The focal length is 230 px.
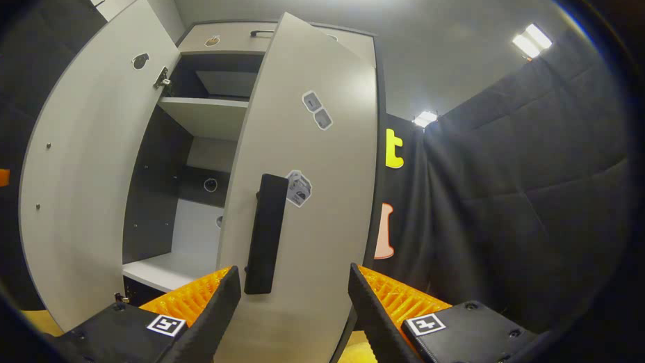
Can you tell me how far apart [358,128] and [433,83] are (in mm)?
1810

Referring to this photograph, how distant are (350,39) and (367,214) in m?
0.474

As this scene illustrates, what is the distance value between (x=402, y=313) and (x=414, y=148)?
1.240 metres

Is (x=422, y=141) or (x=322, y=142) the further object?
(x=422, y=141)

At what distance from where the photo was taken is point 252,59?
430 millimetres

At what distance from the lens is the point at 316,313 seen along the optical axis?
0.283 m

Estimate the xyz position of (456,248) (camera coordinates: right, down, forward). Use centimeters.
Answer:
(61.4, 34.0, 82.6)

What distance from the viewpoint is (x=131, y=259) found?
34.8 centimetres

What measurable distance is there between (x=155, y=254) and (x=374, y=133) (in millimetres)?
641

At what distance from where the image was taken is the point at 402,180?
1.084m

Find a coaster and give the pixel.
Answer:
(358, 361)

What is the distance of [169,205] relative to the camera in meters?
0.507

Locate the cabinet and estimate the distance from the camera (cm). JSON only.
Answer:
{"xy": [209, 44], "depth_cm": 38.5}

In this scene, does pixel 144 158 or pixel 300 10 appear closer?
pixel 144 158

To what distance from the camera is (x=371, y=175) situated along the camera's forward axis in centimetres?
36.8

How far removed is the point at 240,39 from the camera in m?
0.404

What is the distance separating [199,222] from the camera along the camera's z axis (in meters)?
0.559

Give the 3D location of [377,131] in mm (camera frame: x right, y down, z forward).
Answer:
(103, -103, 390)

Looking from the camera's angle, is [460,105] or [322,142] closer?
[322,142]
